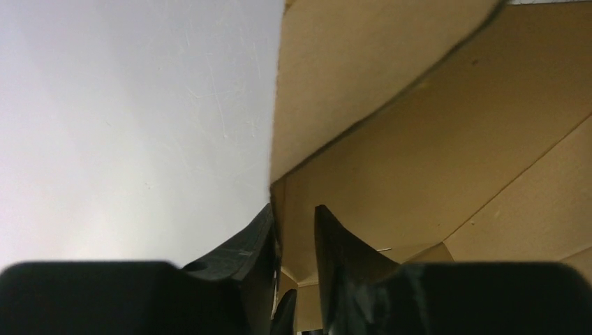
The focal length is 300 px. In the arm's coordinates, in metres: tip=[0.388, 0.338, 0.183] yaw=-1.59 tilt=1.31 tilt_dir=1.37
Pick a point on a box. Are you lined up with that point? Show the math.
Box: at (432, 125)
Going straight down, the gripper lands at: (574, 150)
Error right in the picture ≈ -0.032 m
Error up in the picture ≈ 0.012 m
Picture right, in the arm's axes = (cos(yaw), sin(yaw)) = (cos(-1.59), sin(-1.59)) = (-0.019, -1.000)
Picture up, in the arm's axes = (-sin(yaw), cos(yaw)) = (1.000, -0.019)
Move = error right × picture right + error up × picture up = -0.032 × (-0.019, -1.000) + 0.012 × (1.000, -0.019) = (0.013, 0.032) m
Goal = tip + move = (0.388, 0.338) + (0.013, 0.032) = (0.401, 0.370) m
Distance to move = √(0.013² + 0.032²) = 0.035 m
Lined up (within 0.02 m)? 0.035 ≥ 0.02, so no
